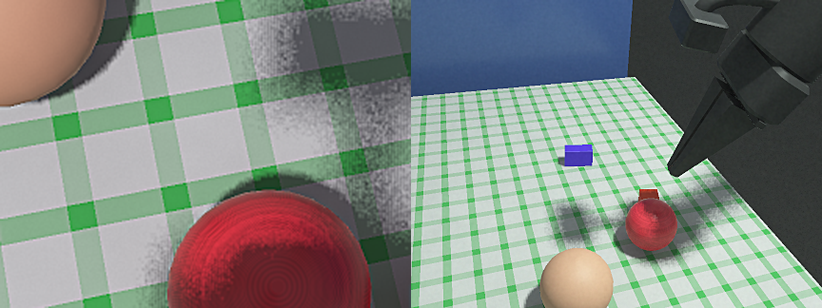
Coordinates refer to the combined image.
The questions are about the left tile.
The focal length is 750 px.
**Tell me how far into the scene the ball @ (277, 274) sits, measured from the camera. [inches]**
It's about 7.2 inches away.

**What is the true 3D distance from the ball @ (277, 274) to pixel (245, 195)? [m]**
That's roughly 0.029 metres.

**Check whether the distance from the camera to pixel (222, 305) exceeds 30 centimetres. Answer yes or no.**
No.

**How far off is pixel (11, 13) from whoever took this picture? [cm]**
Looks like 19.6 centimetres.

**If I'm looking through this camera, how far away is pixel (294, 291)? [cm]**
Pixel (294, 291) sits about 18.1 centimetres away.

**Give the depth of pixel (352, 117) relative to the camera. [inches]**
About 9.8 inches from the camera.

